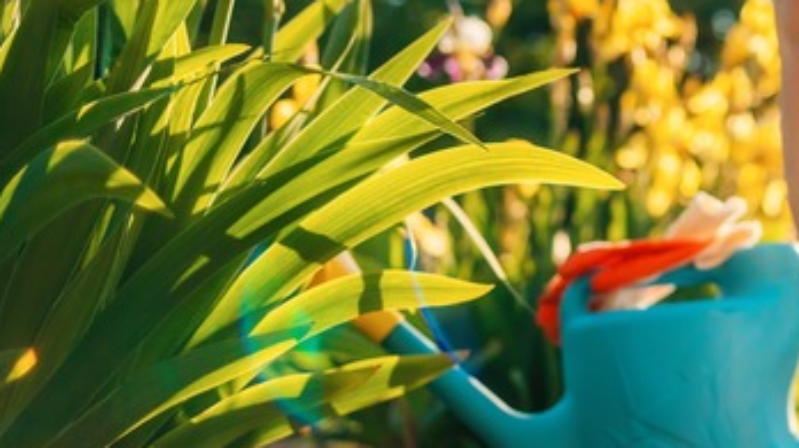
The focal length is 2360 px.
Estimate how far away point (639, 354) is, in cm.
226.9
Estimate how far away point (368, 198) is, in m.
1.80
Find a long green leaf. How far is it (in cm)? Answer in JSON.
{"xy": [389, 210], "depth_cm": 180.5}
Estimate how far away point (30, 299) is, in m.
1.69
